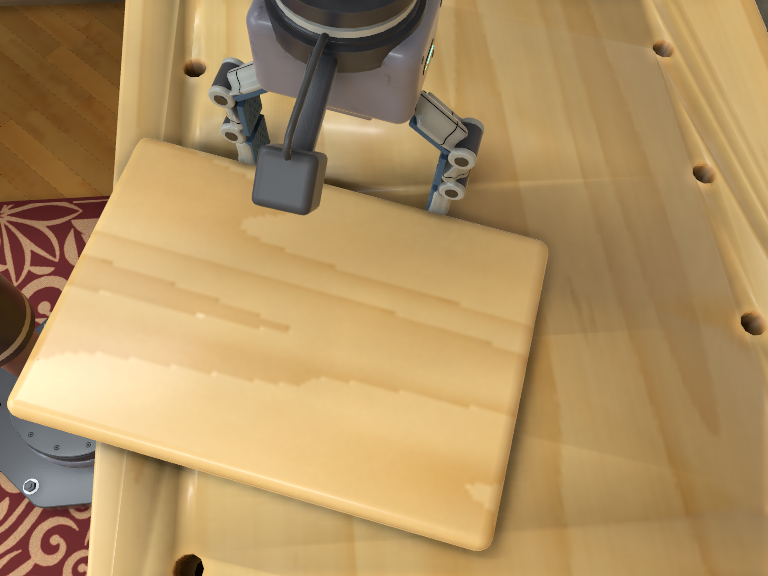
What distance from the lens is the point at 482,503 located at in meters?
0.34

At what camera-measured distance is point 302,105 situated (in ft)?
0.84

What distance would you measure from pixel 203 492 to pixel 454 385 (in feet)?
0.47

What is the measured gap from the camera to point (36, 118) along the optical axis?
1485 mm

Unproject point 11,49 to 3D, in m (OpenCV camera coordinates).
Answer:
(-0.849, -0.544, 1.556)

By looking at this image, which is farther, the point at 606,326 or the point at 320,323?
the point at 606,326

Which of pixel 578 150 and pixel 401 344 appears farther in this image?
pixel 578 150

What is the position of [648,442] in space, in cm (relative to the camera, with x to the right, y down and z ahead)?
(14.6, 8.5, 37.5)

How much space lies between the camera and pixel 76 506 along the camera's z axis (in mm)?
1151

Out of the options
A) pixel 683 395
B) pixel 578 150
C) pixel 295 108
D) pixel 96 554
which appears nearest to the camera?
pixel 295 108

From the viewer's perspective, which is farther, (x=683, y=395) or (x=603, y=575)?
(x=683, y=395)

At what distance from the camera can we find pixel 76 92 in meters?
1.52

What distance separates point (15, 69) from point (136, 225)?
4.621 feet

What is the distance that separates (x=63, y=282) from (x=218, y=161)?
1062 mm

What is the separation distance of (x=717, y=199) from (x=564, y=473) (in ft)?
0.69

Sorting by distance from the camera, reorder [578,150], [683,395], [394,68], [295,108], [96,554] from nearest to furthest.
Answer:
1. [295,108]
2. [394,68]
3. [96,554]
4. [683,395]
5. [578,150]

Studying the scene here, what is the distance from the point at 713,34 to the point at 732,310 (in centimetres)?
21.8

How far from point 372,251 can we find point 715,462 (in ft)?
0.73

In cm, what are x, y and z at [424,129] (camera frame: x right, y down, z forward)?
(2.0, -8.0, 34.3)

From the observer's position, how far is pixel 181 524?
347 millimetres

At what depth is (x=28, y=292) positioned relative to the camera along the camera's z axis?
1.32 m

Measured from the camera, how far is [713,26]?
500 millimetres

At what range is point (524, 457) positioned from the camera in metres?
0.37
